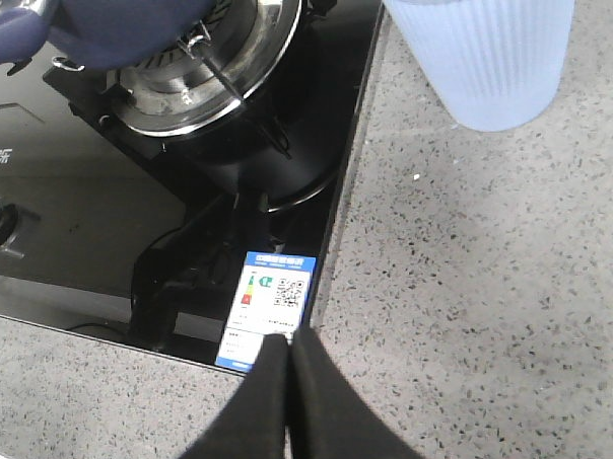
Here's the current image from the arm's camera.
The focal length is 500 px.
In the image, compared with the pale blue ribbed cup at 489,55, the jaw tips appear lower.
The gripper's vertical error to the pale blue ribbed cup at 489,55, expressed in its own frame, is 6.7 cm up.
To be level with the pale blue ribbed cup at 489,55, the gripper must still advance 11.2 cm.
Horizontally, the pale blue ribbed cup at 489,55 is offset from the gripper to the right.
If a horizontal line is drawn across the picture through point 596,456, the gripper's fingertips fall above it.
